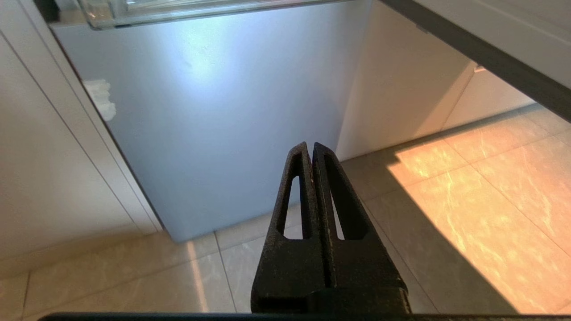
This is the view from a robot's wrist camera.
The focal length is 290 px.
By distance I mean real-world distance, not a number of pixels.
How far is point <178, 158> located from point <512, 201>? 1308 millimeters.
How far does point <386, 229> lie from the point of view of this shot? 1102 millimeters.
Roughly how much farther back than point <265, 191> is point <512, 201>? 195 millimeters.
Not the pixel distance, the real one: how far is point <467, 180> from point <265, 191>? 903 millimeters.
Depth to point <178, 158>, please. 745 millimeters.
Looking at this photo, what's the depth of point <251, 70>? 647 millimeters.
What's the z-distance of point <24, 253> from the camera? 886 millimeters.
